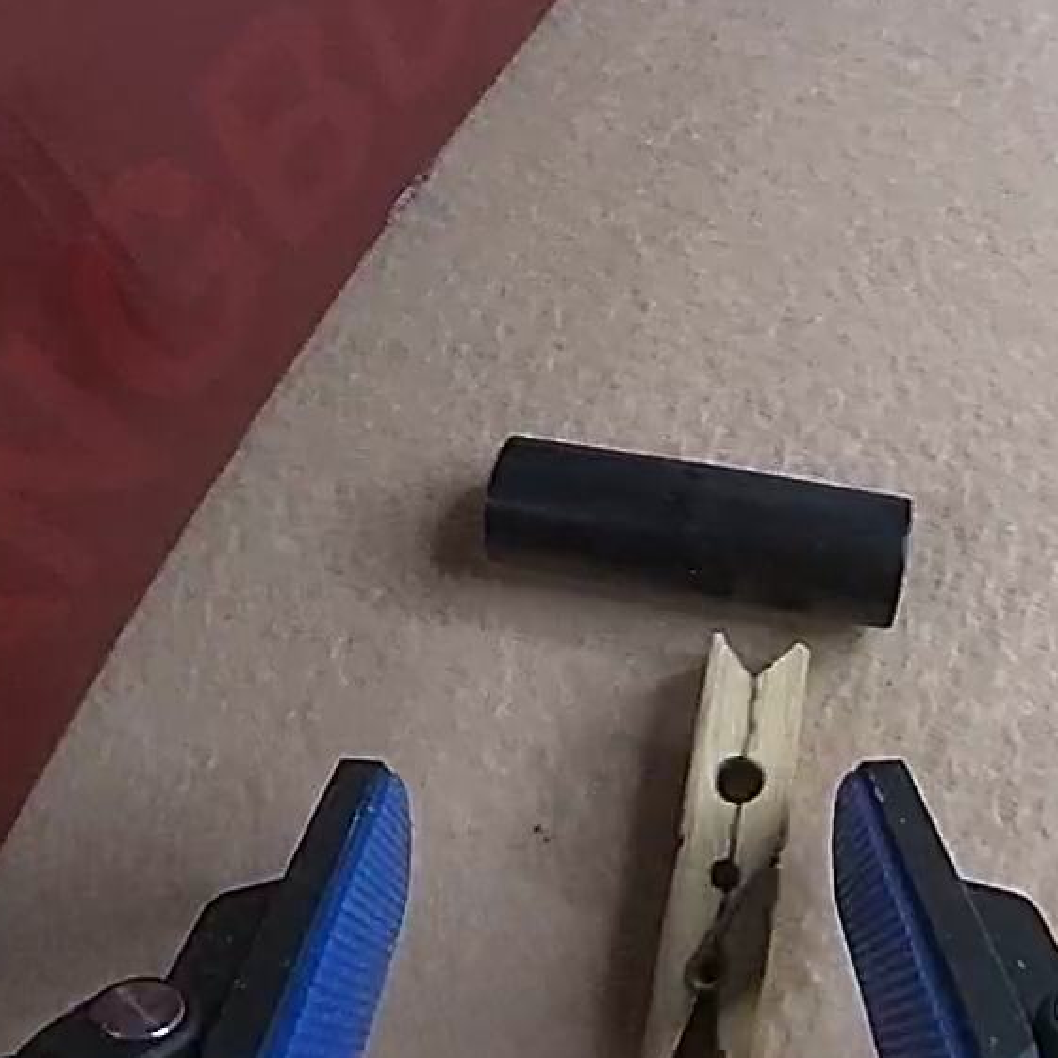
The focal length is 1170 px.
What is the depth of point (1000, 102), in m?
0.172
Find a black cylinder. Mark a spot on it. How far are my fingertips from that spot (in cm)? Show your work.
Where the fingertips would meet: at (624, 810), depth ≈ 12.9 cm
Black cylinder: at (710, 529), depth ≈ 13.8 cm
Forward = object depth - fingertip depth = 13.8 - 12.9 = 0.9 cm
Right of the fingertips ≈ 1.0 cm
Down from the fingertips ≈ -3.2 cm
Total distance = √(forward² + right² + down²) = √(0.9² + 1.0² + (-3.2)²) = 3.5 cm
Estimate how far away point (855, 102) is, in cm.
17.5
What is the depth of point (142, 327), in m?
0.134
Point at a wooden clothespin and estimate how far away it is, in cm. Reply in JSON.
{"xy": [742, 776], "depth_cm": 13.2}
